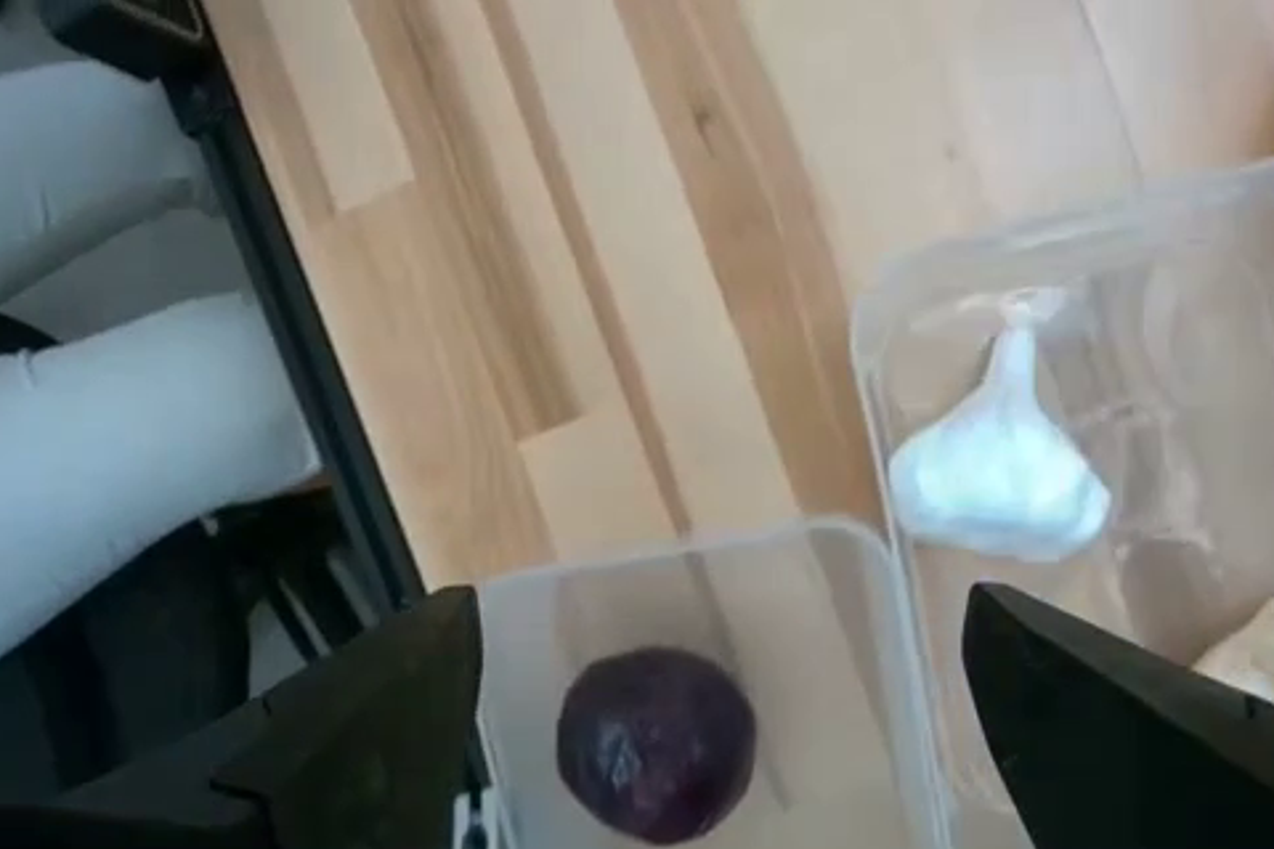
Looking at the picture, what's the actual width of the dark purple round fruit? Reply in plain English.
About 6.4cm.

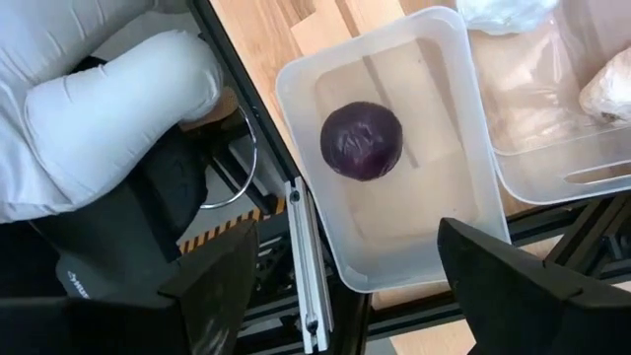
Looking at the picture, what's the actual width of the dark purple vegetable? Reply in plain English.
About 6.5cm.

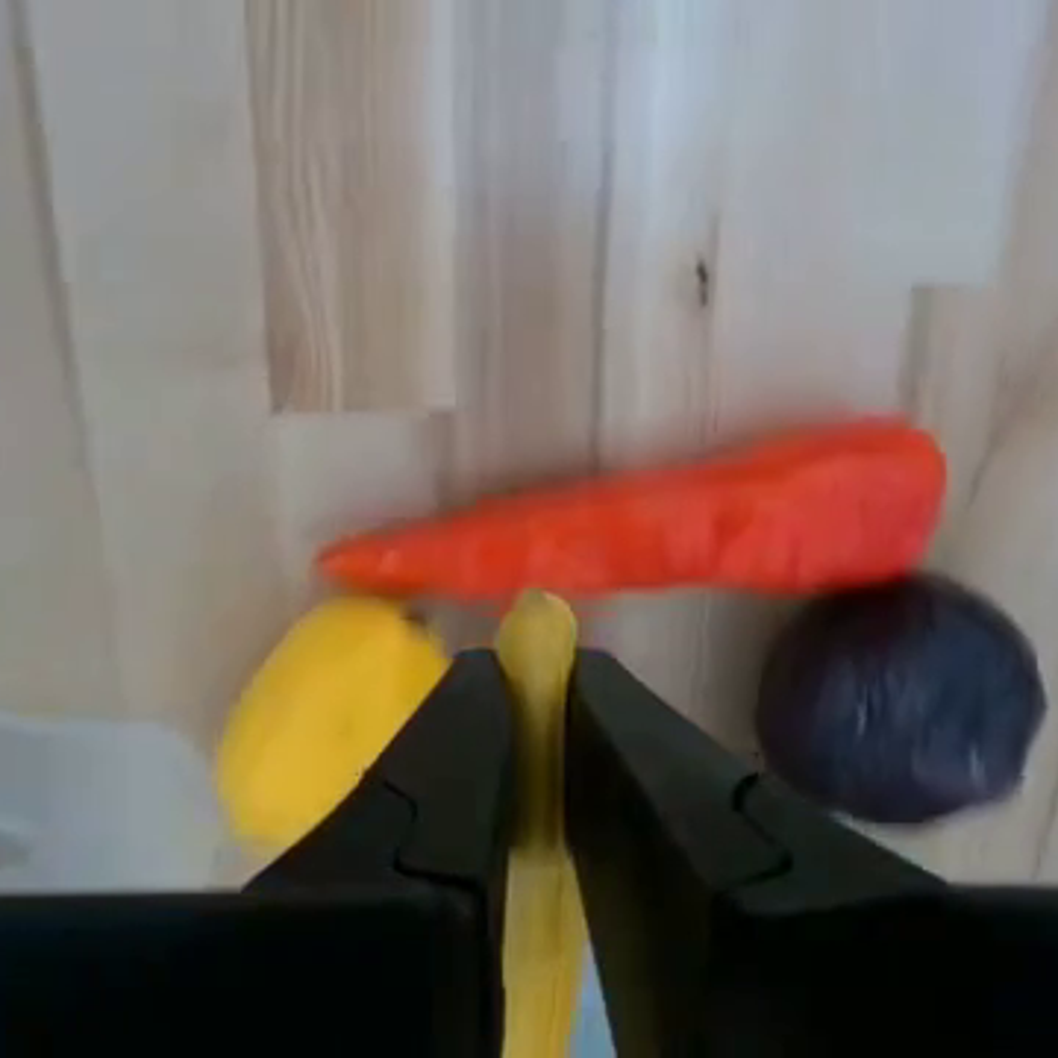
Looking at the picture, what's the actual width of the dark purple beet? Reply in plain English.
About 6.4cm.

